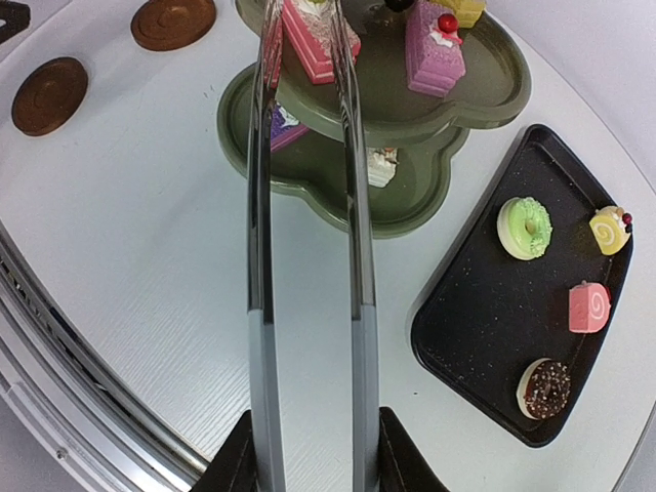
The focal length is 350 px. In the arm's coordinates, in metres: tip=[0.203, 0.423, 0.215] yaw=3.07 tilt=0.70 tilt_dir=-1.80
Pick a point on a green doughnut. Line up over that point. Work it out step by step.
Green doughnut: at (525, 228)
Where the gripper would land: (287, 360)
Gap right in the image ≈ 0.255 m
Gap up in the image ≈ 0.122 m
Image right, in the arm's axes = (cos(yaw), sin(yaw)) = (cos(3.07), sin(3.07)) = (-0.997, 0.072)
Image up, in the arm's axes = (-sin(yaw), cos(yaw)) = (-0.072, -0.997)
Move = gap right × image right + gap up × image up = 0.255 × (-0.997, 0.072) + 0.122 × (-0.072, -0.997) = (-0.263, -0.103) m
Goal = tip + move = (0.203, 0.423) + (-0.263, -0.103) = (-0.060, 0.320) m
Length of the move = √((-0.263)² + (-0.103)²) = 0.282 m
Already lined up (within 0.02 m)? 0.282 ≥ 0.02, so no
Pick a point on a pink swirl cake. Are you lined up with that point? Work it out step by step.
Pink swirl cake: at (434, 55)
Where the gripper would land: (287, 360)
Gap right in the image ≈ 0.079 m
Gap up in the image ≈ 0.183 m
Image right, in the arm's axes = (cos(yaw), sin(yaw)) = (cos(3.07), sin(3.07)) = (-0.997, 0.072)
Image up, in the arm's axes = (-sin(yaw), cos(yaw)) = (-0.072, -0.997)
Move = gap right × image right + gap up × image up = 0.079 × (-0.997, 0.072) + 0.183 × (-0.072, -0.997) = (-0.092, -0.177) m
Goal = tip + move = (0.203, 0.423) + (-0.092, -0.177) = (0.111, 0.246) m
Length of the move = √((-0.092)² + (-0.177)²) = 0.199 m
Lined up (within 0.02 m)? 0.199 ≥ 0.02, so no
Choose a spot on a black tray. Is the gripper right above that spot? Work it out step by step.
Black tray: at (493, 317)
Where the gripper would land: (287, 360)
Gap right in the image ≈ 0.214 m
Gap up in the image ≈ 0.029 m
Image right, in the arm's axes = (cos(yaw), sin(yaw)) = (cos(3.07), sin(3.07)) = (-0.997, 0.072)
Image up, in the arm's axes = (-sin(yaw), cos(yaw)) = (-0.072, -0.997)
Move = gap right × image right + gap up × image up = 0.214 × (-0.997, 0.072) + 0.029 × (-0.072, -0.997) = (-0.215, -0.014) m
Goal = tip + move = (0.203, 0.423) + (-0.215, -0.014) = (-0.012, 0.409) m
Length of the move = √((-0.215)² + (-0.014)²) = 0.215 m
Lined up (within 0.02 m)? 0.215 ≥ 0.02, so no
